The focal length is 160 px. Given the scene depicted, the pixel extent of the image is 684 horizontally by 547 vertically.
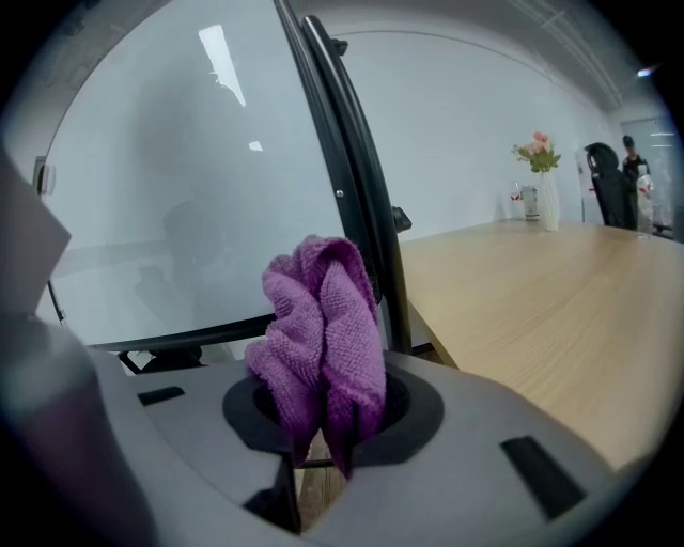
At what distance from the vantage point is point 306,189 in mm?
120

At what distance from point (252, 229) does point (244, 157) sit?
0.063 metres

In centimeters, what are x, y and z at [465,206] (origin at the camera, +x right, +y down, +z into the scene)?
(61.9, -29.7, 64.3)

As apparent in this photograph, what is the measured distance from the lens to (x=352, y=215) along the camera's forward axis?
0.125 metres

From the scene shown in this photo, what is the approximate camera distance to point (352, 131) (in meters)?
0.103

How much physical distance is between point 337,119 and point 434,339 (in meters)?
0.255

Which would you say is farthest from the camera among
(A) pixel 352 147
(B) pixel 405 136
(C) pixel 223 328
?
(B) pixel 405 136

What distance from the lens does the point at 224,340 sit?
144mm

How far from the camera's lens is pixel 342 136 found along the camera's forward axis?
10.8cm

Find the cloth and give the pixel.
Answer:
(320, 343)

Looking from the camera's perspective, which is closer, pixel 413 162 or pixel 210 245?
pixel 210 245

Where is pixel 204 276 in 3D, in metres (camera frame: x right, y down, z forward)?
(-0.127, 0.008, 0.127)

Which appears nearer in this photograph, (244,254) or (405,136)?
(244,254)

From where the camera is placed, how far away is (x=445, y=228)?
0.681 m

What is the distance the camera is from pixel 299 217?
0.125 m

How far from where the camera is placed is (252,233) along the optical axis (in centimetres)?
12.4

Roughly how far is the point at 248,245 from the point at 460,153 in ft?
3.230

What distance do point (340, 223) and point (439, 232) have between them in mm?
753
